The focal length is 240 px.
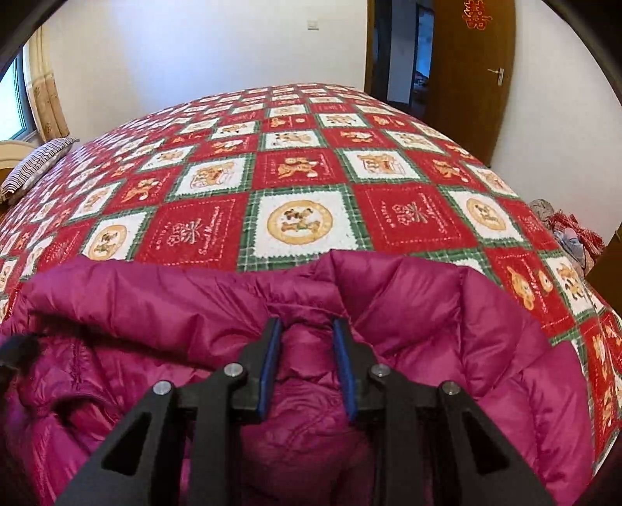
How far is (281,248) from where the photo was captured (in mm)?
169

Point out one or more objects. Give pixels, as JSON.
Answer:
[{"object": "striped pillow", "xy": [35, 167]}, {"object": "brown door", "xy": [467, 78]}]

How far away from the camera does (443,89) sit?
1513 mm

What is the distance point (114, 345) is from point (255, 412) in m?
0.110

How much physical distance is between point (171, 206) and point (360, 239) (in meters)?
0.186

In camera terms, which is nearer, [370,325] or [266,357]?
[266,357]

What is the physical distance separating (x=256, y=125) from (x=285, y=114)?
0.276 ft

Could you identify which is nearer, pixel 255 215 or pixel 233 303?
pixel 233 303

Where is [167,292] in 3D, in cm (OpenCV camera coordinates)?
(-7.3, 1.4, 11.3)

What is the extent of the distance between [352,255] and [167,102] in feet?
7.005

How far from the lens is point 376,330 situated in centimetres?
11.2

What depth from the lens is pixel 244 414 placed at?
61mm

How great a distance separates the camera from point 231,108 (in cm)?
52.9

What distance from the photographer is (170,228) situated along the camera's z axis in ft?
0.621

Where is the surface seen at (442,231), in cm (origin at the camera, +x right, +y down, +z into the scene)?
(11.8, -2.9, 17.8)

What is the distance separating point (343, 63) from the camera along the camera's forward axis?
1.409 meters

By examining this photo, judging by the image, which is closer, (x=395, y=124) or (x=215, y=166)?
(x=215, y=166)

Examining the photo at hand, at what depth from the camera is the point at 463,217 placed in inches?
7.52
